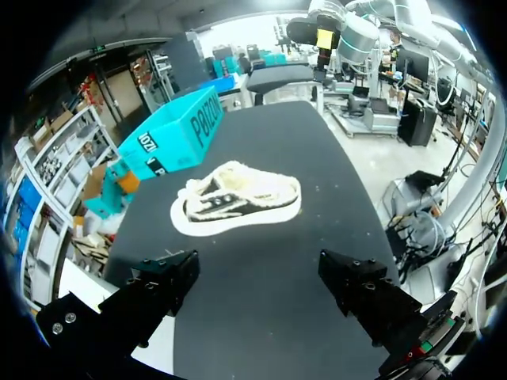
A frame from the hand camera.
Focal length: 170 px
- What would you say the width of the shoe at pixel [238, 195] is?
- approximately 11.6 centimeters
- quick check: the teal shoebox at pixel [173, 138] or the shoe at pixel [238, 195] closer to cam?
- the shoe
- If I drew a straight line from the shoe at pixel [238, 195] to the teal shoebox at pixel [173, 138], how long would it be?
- approximately 29.5 centimeters
